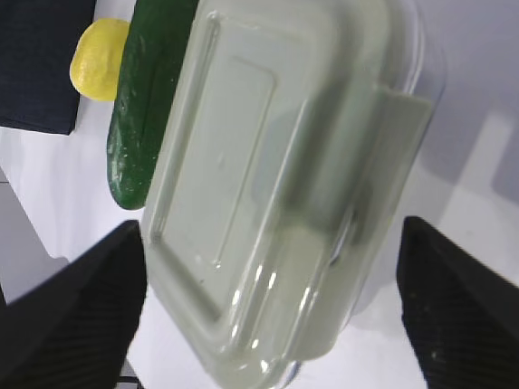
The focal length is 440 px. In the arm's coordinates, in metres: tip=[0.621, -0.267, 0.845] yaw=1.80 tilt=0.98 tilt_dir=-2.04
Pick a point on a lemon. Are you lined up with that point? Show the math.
Lemon: at (95, 65)
Where the gripper would land, going straight down: (281, 247)
Error right in the picture ~ -0.224 m
Error up in the picture ~ 0.120 m
Picture right, in the arm's axes = (cos(yaw), sin(yaw)) = (cos(1.80), sin(1.80)) = (-0.227, 0.974)
Picture up, in the arm's axes = (-sin(yaw), cos(yaw)) = (-0.974, -0.227)
Move = error right * picture right + error up * picture up = -0.224 * (-0.227, 0.974) + 0.120 * (-0.974, -0.227) = (-0.066, -0.245) m
New position = tip + move = (0.621, -0.267) + (-0.066, -0.245) = (0.555, -0.512) m
Distance to move = sqrt((-0.066)**2 + (-0.245)**2) = 0.254 m
Lined up (within 0.02 m)? 0.254 >= 0.02, so no
